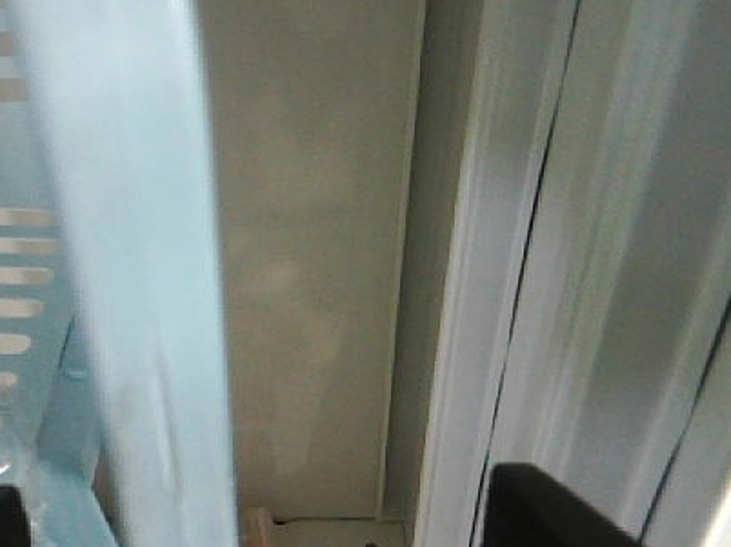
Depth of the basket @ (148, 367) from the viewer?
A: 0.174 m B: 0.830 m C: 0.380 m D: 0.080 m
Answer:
D
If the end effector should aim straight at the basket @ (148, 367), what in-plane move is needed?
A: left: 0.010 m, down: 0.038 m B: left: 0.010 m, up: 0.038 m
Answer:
B
